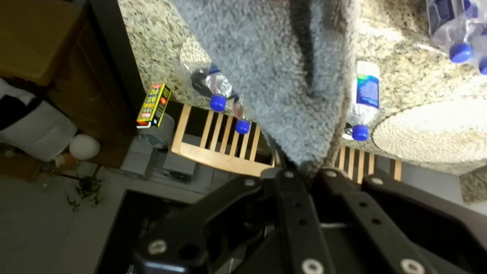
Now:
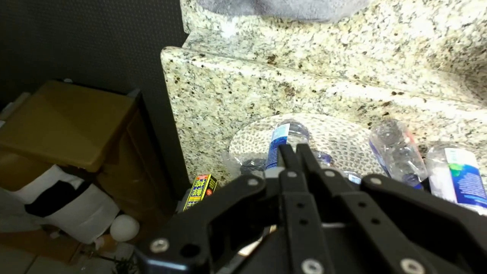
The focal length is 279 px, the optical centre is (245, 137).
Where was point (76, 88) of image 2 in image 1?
out of view
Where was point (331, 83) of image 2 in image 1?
out of view
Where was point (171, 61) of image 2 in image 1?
out of view
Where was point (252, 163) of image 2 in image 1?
[201, 71]
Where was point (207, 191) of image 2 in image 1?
[162, 99]
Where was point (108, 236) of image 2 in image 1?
[68, 155]
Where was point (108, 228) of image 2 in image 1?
[67, 146]
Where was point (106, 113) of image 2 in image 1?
[51, 22]
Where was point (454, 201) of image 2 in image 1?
[354, 101]
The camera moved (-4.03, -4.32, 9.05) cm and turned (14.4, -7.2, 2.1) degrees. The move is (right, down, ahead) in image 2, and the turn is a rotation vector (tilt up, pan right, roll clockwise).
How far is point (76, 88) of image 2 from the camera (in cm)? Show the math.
In image 1: out of view, so can't triangulate
Depth by eye ≈ 214.3 cm
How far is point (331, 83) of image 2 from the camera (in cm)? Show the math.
In image 1: out of view, so can't triangulate
Depth by eye ≈ 47.0 cm
